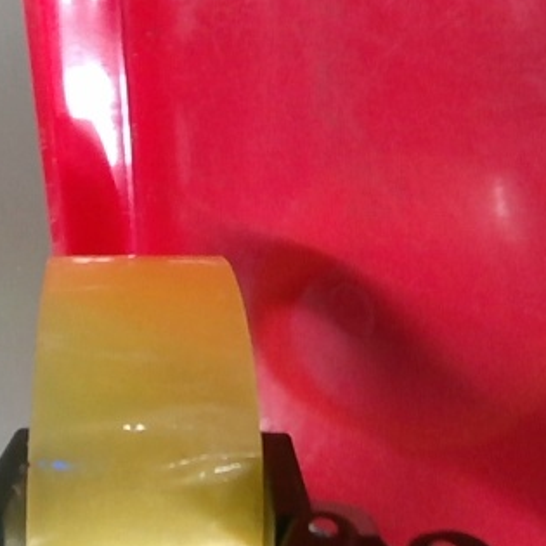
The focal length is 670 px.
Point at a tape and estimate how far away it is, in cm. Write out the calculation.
Position in the image: (146, 474)
Opposite edges: (30, 448), (260, 448)
Size in the image = 260 - 30 = 230 px
True size ~ 4.6 cm
Distance from the camera = focal length * true size / size in the image = 670 * 4.6 / 230 = 13.4 cm
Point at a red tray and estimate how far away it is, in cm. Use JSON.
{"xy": [411, 61], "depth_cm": 16.1}
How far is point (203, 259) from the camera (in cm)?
17.5
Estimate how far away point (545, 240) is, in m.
0.15
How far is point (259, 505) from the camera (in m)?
0.14
